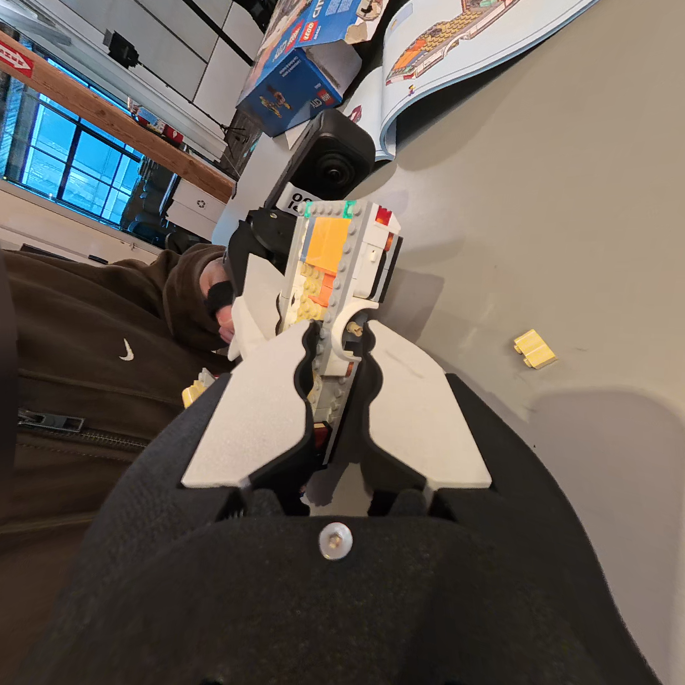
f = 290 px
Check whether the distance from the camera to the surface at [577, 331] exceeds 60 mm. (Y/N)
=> Y.
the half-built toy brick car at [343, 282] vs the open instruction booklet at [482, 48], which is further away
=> The open instruction booklet.
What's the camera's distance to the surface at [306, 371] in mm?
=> 103 mm.
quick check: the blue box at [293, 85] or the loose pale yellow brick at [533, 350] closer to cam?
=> The loose pale yellow brick.
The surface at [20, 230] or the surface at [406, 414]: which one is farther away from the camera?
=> The surface at [20, 230].
